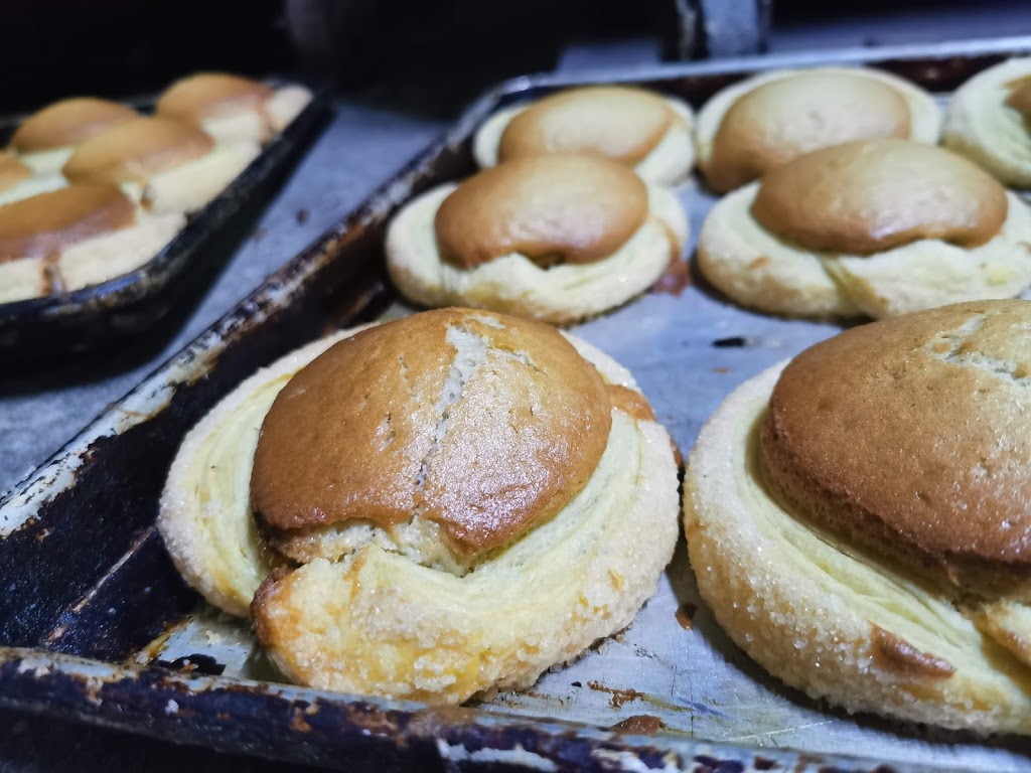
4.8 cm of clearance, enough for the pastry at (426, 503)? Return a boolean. False
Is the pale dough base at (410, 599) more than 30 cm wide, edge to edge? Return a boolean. False
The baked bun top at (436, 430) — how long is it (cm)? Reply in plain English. The estimate for the length of the baked bun top at (436, 430) is 7.8 cm.
